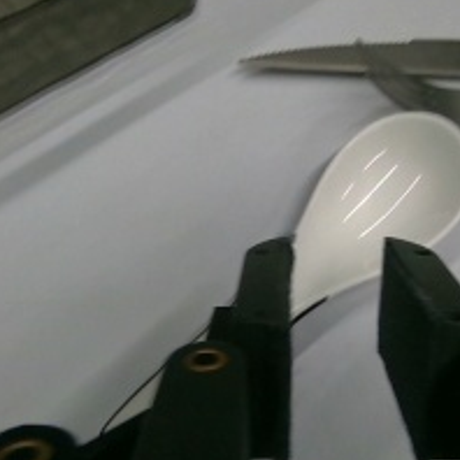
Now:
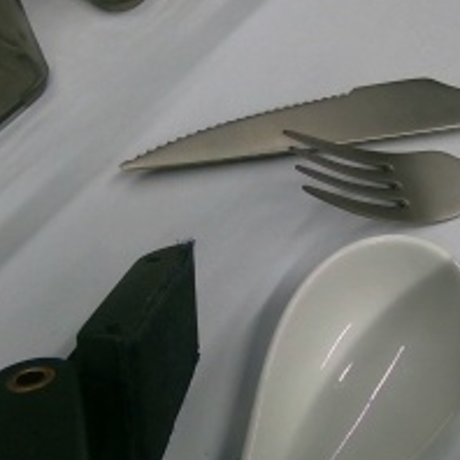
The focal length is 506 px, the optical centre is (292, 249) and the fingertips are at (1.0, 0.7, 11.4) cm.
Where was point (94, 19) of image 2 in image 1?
out of view
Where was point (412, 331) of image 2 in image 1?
[427, 169]
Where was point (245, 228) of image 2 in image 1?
[320, 115]
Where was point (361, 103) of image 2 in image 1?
[416, 50]
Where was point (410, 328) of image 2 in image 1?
[426, 167]
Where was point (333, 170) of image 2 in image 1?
[389, 87]
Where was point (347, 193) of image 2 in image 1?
[397, 101]
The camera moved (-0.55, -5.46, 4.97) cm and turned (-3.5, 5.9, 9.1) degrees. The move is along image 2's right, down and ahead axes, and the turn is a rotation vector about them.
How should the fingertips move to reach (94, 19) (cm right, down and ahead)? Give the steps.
In image 1: out of view, so can't triangulate
Depth by eye ~ 15.9 cm
Right of the camera = (x - centre x) * depth / focal length = (94 - 292) * 15.9 / 506 = -6.2 cm
Down from the camera = (y - centre y) * depth / focal length = (19 - 249) * 15.9 / 506 = -7.2 cm
Offset = (right, down, depth) - fingertips = (-6.2, -7.2, 15.9) - (1.0, 0.7, 11.4) = (-7.2, -7.9, 4.5) cm
Between the fingers? no
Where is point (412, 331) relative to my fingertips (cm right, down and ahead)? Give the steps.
In image 1: (427, 169)
Lens distortion: small
Without the rotation = (427, 169) rotated by (3.5, -5.9, -9.1) degrees = (357, 123)
Parallax in y = 123 - 331 = -208 px
Pixels from centre = 123 - 249 = -126 px
Depth = (focal length * move down - pixels from centre * move ahead) / parallax = (506 * (-5.46) - (-126) * 4.97) / (-208) = (-2762.76 - (-626.22)) / (-208) = -2136.54 / (-208) = 10.3 cm
Right of the camera = (x - centre x) * depth / focal length = (412 - 292) * 10.3 / 506 = 2.4 cm
Down from the camera = (y - centre y) * depth / focal length = (331 - 249) * 10.3 / 506 = 1.7 cm
Offset = (right, down, depth) - fingertips = (2.4, 1.7, 10.3) - (1.0, 0.7, 11.4) = (1.4, 1.0, -1.1) cm
Between the fingers? yes
